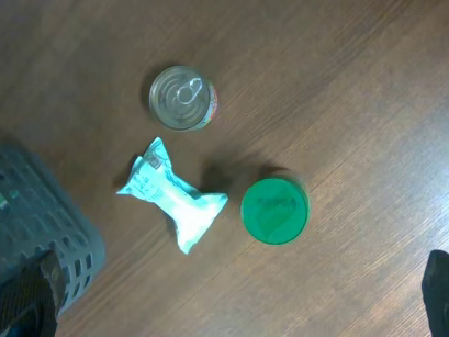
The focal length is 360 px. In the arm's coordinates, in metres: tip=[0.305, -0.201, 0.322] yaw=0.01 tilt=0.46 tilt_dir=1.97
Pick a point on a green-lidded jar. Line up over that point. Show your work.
Green-lidded jar: at (276, 199)
Going straight down, the gripper lands at: (298, 167)
Gap right in the image ≈ -0.018 m
Gap up in the image ≈ -0.025 m
Image right, in the arm's axes = (cos(yaw), sin(yaw)) = (cos(0.01), sin(0.01)) = (1.000, 0.010)
Image up, in the arm's axes = (-sin(yaw), cos(yaw)) = (-0.010, 1.000)
Move = gap right * image right + gap up * image up = -0.018 * (1.000, 0.010) + (-0.025) * (-0.010, 1.000) = (-0.018, -0.025) m
New position = tip + move = (0.305, -0.201) + (-0.018, -0.025) = (0.287, -0.226) m
Length of the move = sqrt((-0.018)^2 + (-0.025)^2) = 0.031 m
Lined up before the move (within 0.02 m)? 0.031 >= 0.02, so no
